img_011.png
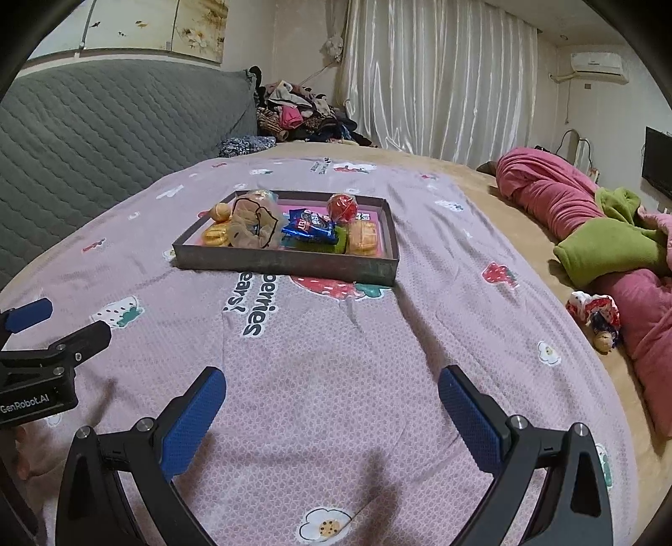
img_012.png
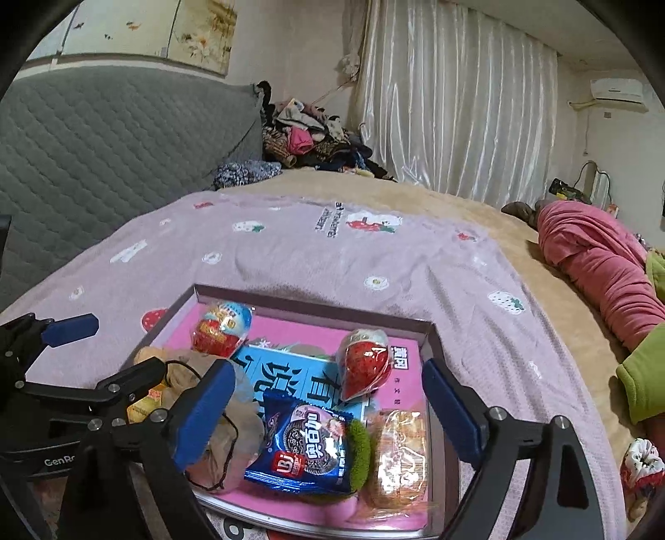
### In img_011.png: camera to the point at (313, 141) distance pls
165.5 cm

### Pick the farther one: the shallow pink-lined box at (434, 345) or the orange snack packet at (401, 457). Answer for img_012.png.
the shallow pink-lined box

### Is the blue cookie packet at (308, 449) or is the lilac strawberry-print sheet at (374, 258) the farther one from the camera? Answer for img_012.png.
the lilac strawberry-print sheet

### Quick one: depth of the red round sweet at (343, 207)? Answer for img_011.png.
39.3 cm

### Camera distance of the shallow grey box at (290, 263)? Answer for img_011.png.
30.5 cm

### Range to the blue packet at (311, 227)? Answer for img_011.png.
32.3 cm

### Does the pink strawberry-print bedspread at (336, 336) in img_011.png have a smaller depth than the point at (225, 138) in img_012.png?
yes

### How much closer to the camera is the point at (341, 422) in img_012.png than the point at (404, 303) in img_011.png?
10.5 cm

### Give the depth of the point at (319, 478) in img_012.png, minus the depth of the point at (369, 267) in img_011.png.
-17.1 cm

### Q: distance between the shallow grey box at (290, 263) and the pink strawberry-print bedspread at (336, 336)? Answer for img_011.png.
12.2 cm

